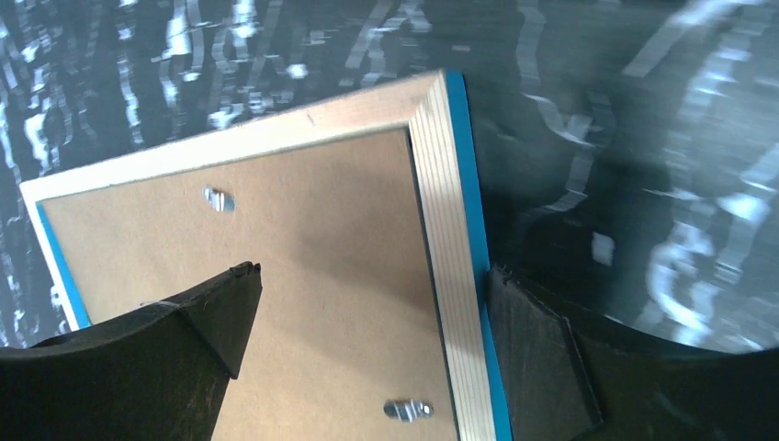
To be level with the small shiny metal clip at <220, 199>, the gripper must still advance 65 mm.
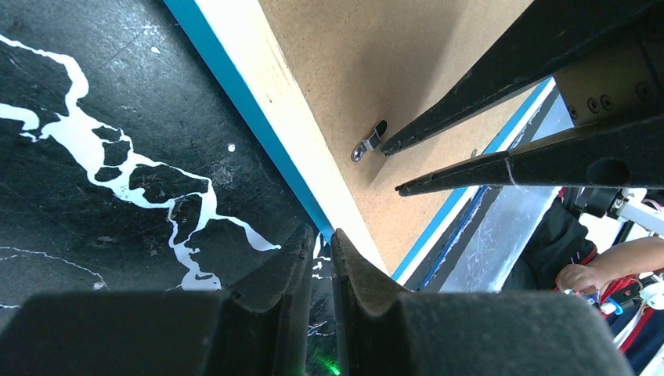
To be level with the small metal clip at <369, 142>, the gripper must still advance 31 mm.
